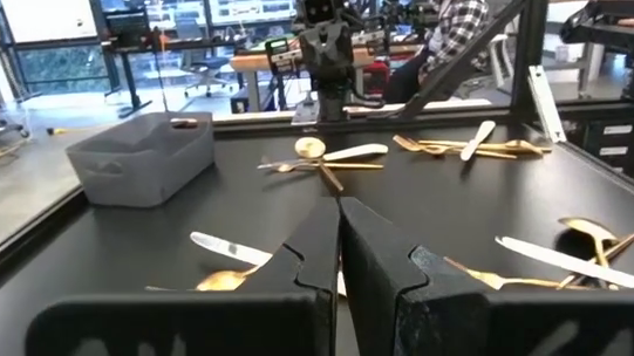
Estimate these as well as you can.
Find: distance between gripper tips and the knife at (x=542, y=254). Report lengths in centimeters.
31.9 cm

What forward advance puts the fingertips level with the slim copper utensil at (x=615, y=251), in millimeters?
197 mm

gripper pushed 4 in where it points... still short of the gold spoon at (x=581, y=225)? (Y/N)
Y

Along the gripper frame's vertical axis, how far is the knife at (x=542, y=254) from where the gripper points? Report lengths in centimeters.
15.1 cm down

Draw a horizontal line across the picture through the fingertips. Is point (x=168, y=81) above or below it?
above

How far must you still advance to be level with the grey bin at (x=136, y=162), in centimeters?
35.0 cm

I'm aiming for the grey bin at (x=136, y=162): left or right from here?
left

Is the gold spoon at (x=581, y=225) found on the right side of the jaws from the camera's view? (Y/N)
Y

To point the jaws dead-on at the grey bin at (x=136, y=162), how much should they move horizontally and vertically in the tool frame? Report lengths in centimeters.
22.3 cm left, 12.5 cm down

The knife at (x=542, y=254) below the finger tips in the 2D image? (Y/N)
Y

